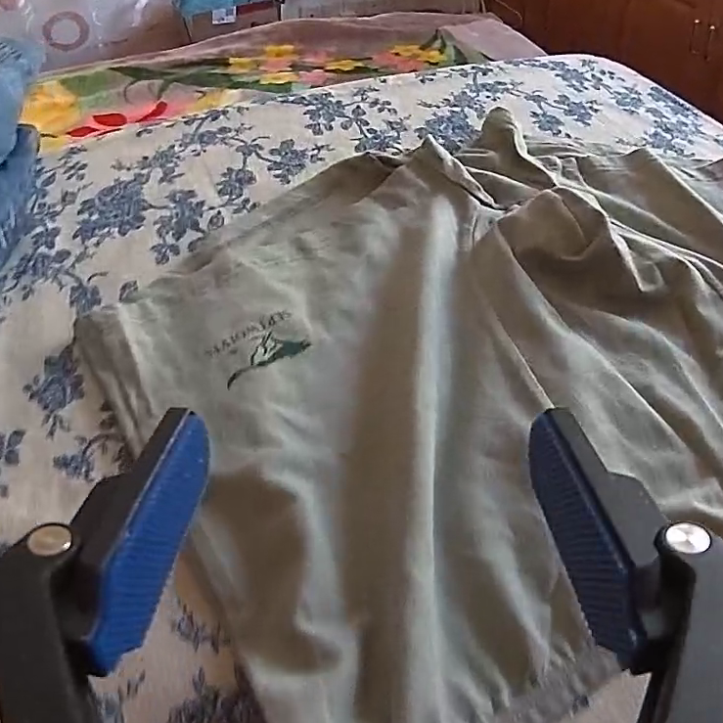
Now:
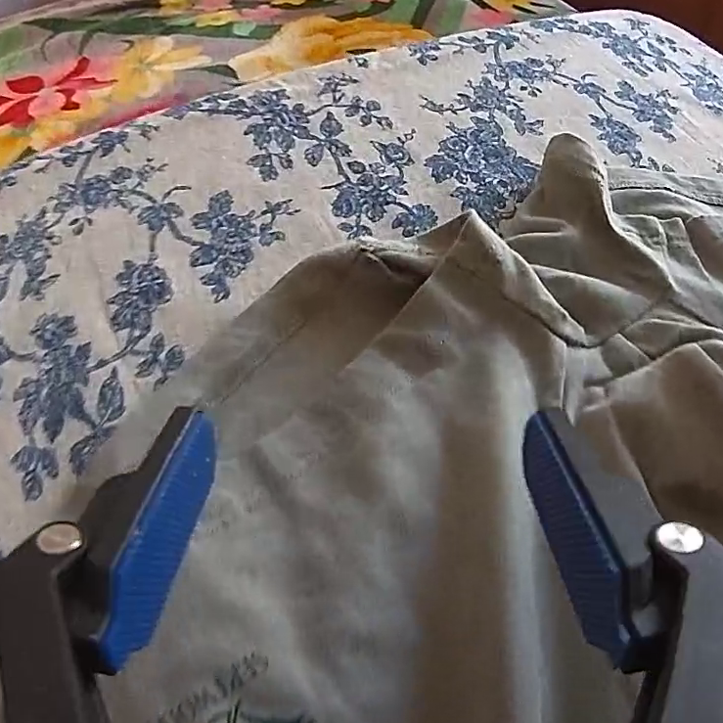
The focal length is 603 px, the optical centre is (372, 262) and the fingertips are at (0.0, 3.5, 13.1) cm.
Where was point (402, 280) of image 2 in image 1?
[388, 169]
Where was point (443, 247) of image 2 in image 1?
[414, 155]
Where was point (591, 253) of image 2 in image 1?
[503, 166]
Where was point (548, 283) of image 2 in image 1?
[472, 173]
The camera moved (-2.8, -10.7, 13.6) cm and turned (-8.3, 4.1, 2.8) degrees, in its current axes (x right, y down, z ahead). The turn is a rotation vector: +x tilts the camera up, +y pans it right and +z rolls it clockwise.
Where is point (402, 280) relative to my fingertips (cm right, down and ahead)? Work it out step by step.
Same point in image 1: (388, 169)
Lens distortion: small
Corrected for the turn = (388, 169) rotated by (8.3, -4.1, -2.8) degrees = (338, 77)
Shift in y = 77 − 280 = -203 px
Pixels from centre = 77 − 262 = -185 px
Depth = (focal length × move down − pixels from centre × move ahead) ÷ shift = (603 × (-10.7) − (-185) × 13.6) ÷ (-203) = (-6452.1 − (-2516)) ÷ (-203) = -3936.1 ÷ (-203) = 19.4 cm
Right of the camera = (x − centre x) × depth ÷ focal length = (402 − 372) × 19.4 ÷ 603 = 1.0 cm
Down from the camera = (y − centre y) × depth ÷ focal length = (280 − 262) × 19.4 ÷ 603 = 0.6 cm
From the fingertips = (right, down, depth) − fingertips = (1.0, 0.6, 19.4) − (0.0, 3.5, 13.1) = (1.0, -2.9, 6.3) cm
Would the fingertips close on that exact spot? no
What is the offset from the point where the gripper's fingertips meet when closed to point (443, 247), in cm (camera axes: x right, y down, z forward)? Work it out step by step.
Same point in image 1: (414, 155)
Lens distortion: small
Corrected for the turn = (414, 155) rotated by (8.3, -4.1, -2.8) degrees = (364, 61)
Shift in y = 61 − 247 = -186 px
Pixels from centre = 61 − 262 = -201 px
Depth = (focal length × move down − pixels from centre × move ahead) ÷ shift = (603 × (-10.7) − (-201) × 13.6) ÷ (-186) = (-6452.1 − (-2733.6)) ÷ (-186) = -3718.5 ÷ (-186) = 20.0 cm
Right of the camera = (x − centre x) × depth ÷ focal length = (443 − 372) × 20.0 ÷ 603 = 2.4 cm
Down from the camera = (y − centre y) × depth ÷ focal length = (247 − 262) × 20.0 ÷ 603 = -0.5 cm
From the fingertips = (right, down, depth) − fingertips = (2.4, -0.5, 20.0) − (0.0, 3.5, 13.1) = (2.4, -4.0, 6.9) cm
Would the fingertips close on that exact spot? no
